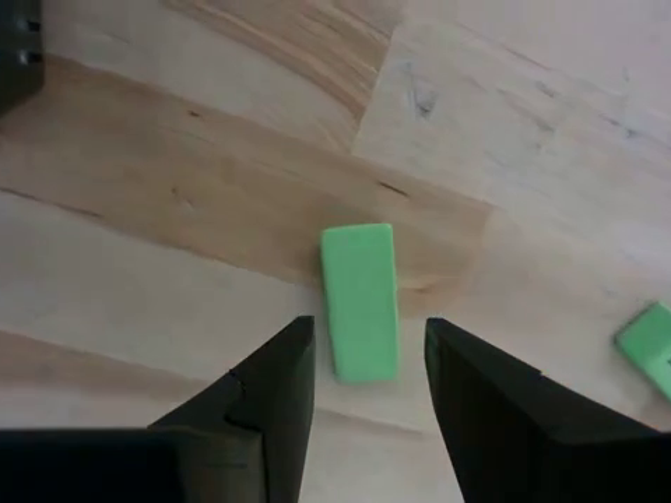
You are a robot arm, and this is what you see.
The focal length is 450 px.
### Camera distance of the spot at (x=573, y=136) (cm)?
13.4

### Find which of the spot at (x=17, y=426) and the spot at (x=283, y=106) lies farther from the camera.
spot at (x=17, y=426)

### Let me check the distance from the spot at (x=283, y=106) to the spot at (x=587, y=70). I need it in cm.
8.6

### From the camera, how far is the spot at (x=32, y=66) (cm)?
10.7

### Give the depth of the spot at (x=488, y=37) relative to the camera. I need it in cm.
12.2

